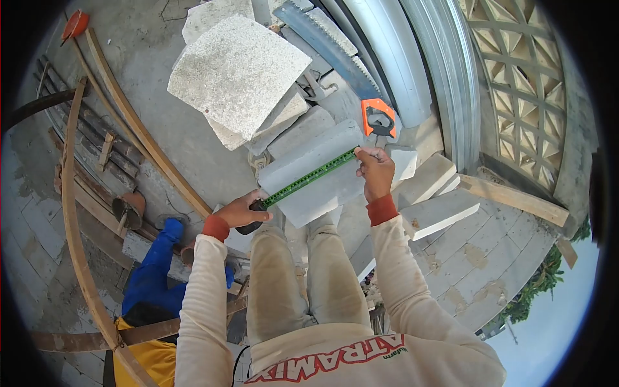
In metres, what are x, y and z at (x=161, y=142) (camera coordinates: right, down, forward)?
(-0.777, -0.310, 0.857)

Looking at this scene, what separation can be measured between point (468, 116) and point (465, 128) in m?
0.09

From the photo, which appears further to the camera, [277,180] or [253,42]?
[277,180]

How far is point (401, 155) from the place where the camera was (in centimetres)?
102.6

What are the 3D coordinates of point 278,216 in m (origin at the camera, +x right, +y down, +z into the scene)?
(-0.097, 0.067, 0.773)

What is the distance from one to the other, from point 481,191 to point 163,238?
2.26 m

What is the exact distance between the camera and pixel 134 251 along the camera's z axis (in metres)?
1.05

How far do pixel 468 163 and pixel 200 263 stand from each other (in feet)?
5.66

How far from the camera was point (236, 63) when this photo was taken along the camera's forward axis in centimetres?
27.8

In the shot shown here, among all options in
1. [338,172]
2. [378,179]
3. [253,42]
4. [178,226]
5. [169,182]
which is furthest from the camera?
[178,226]

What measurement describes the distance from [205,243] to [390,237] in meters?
0.37

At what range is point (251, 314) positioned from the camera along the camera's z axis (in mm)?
455

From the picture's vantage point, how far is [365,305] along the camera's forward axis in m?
0.48

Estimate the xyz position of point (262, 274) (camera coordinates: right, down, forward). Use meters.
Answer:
(-0.116, 0.213, 0.529)

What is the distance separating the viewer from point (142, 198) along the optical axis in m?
0.98

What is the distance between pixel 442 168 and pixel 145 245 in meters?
2.13

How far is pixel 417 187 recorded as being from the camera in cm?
113.4

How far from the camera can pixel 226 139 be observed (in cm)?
42.3

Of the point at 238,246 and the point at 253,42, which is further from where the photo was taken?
the point at 238,246

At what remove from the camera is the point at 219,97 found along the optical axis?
307mm

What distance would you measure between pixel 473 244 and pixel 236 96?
65.27 inches

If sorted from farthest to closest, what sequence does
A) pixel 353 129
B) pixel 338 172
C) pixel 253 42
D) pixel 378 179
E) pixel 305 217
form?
pixel 305 217
pixel 338 172
pixel 353 129
pixel 378 179
pixel 253 42

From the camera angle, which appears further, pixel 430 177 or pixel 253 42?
pixel 430 177
